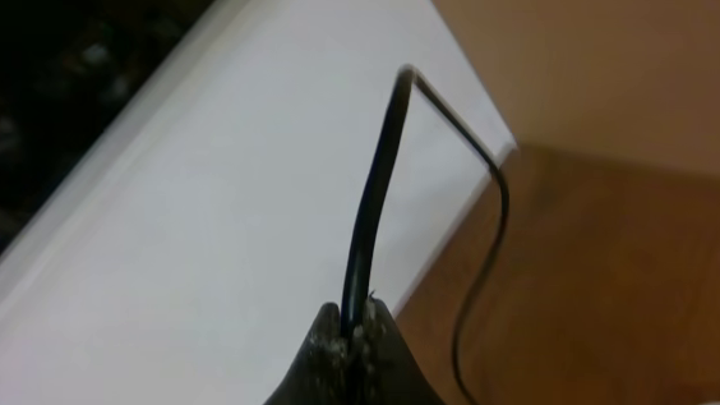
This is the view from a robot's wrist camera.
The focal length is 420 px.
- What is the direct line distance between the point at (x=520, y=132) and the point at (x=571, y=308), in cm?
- Looks like 24.3 cm.
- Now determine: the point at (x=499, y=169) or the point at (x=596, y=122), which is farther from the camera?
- The point at (x=499, y=169).
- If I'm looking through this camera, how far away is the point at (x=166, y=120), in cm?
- Maybe 34.7 cm.
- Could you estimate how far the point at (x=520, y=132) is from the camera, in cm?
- That's 55.4 cm.
